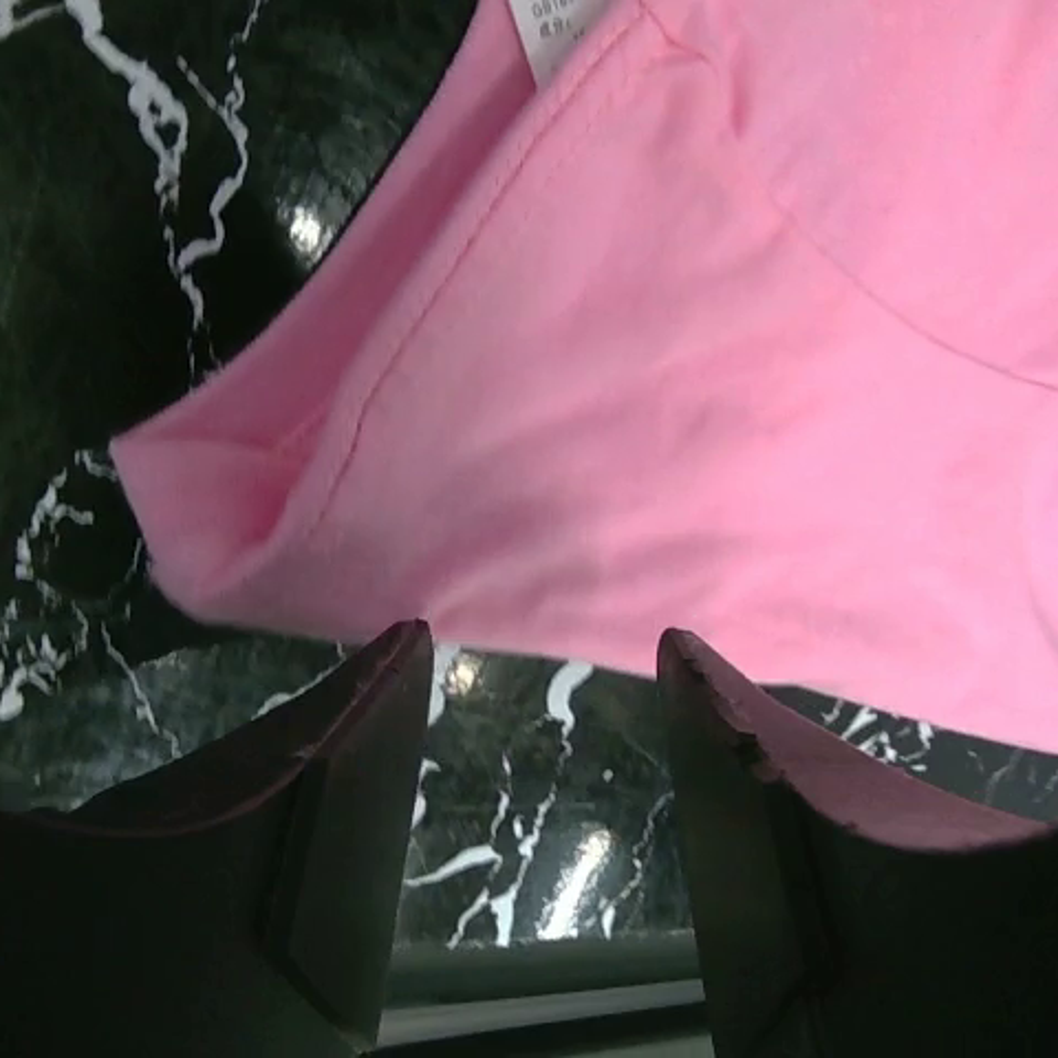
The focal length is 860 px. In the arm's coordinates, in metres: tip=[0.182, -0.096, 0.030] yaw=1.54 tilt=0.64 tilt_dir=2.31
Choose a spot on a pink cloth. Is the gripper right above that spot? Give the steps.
Pink cloth: pixel (812, 336)
Where the gripper would land: (498, 600)
Error right in the image: about 0.073 m
Error up in the image: about 0.044 m
Image right, in the arm's axes = (cos(yaw), sin(yaw)) = (cos(1.54), sin(1.54)) = (0.031, 1.000)
Image up, in the arm's axes = (-sin(yaw), cos(yaw)) = (-1.000, 0.031)
Move = error right * image right + error up * image up = 0.073 * (0.031, 1.000) + 0.044 * (-1.000, 0.031) = (-0.042, 0.074) m
Goal = tip + move = (0.182, -0.096) + (-0.042, 0.074) = (0.140, -0.022) m
Distance to move = sqrt((-0.042)^2 + 0.074^2) = 0.085 m
Lined up (within 0.02 m)? 0.085 >= 0.02, so no
